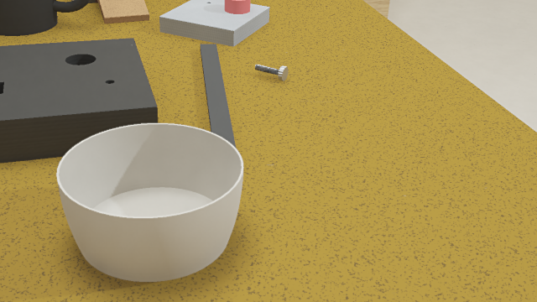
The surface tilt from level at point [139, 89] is 0 degrees.
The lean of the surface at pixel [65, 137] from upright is 0 degrees.
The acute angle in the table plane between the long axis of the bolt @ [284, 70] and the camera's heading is 64 degrees.
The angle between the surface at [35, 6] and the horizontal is 88 degrees.
